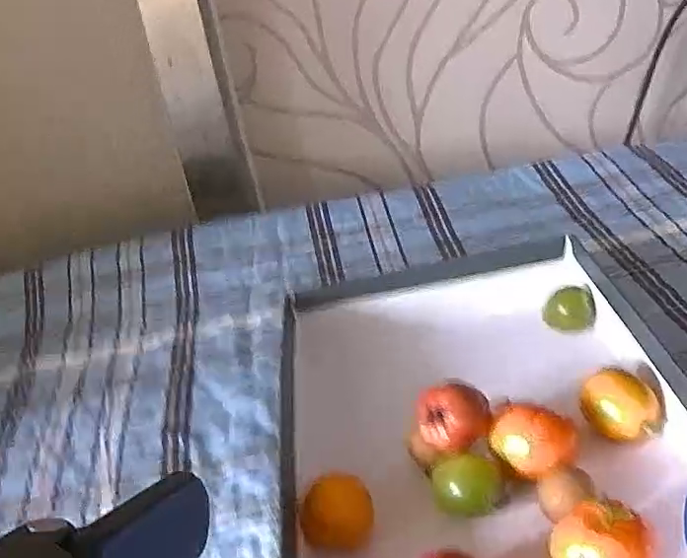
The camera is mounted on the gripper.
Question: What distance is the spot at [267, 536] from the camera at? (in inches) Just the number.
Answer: 12.6

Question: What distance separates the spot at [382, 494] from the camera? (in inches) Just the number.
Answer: 12.7

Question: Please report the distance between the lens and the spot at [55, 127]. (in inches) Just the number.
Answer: 24.7

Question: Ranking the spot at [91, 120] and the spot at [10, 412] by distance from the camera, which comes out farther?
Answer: spot at [91, 120]

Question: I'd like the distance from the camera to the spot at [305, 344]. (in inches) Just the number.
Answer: 16.2

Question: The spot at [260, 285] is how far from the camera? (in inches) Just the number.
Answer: 20.7

